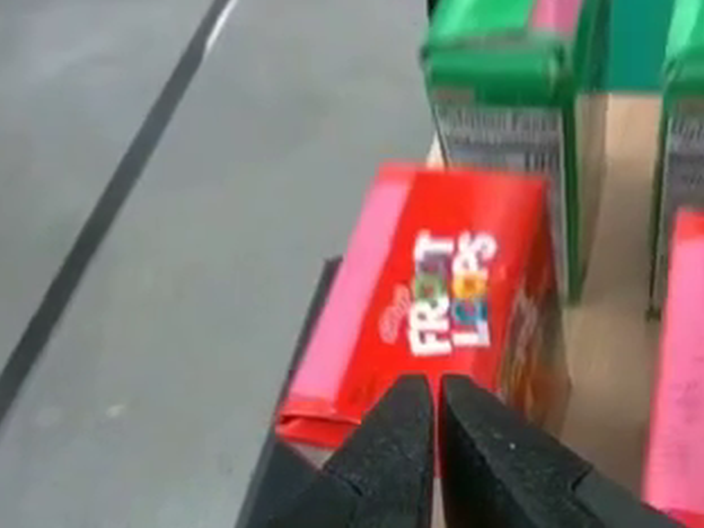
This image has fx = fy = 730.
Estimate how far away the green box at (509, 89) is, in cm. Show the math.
True size: about 4.1 cm
Edges: (426, 87), (584, 91)
Size in the image = sqrt((584 - 426)^2 + (91 - 87)^2) = 158 px
Distance from the camera = focal length * true size / size in the image = 730 * 4.1 / 158 = 18.9 cm
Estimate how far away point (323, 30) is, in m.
1.79
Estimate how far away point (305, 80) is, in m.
1.71
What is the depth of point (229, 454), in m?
1.22
